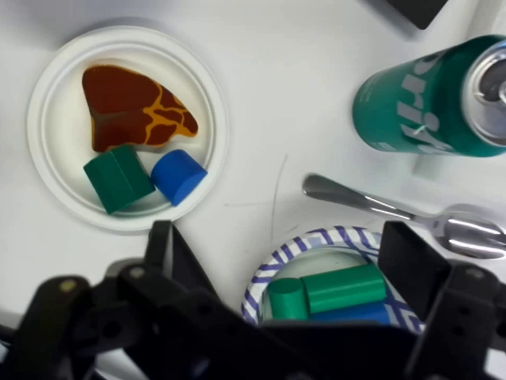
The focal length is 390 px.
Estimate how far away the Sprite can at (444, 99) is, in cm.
22.3
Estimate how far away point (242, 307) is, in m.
0.314
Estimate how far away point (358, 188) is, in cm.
32.2
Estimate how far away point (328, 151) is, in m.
0.316
